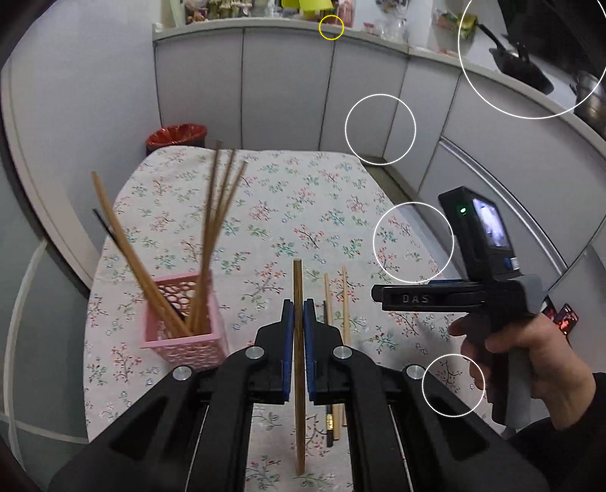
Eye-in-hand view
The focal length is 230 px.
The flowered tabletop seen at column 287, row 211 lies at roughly 44.5 centimeters from the camera.
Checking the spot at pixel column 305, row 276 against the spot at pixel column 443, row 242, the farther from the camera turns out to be the spot at pixel column 443, row 242.
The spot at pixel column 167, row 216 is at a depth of 40.3 centimeters.
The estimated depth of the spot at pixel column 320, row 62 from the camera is 79.6 centimeters.
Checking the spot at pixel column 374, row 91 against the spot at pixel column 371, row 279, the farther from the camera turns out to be the spot at pixel column 374, row 91.
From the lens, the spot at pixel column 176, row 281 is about 21.3 centimeters away.
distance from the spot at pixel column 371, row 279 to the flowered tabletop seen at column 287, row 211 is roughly 20.2 centimeters
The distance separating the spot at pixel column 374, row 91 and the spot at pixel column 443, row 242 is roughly 80.6 centimeters.
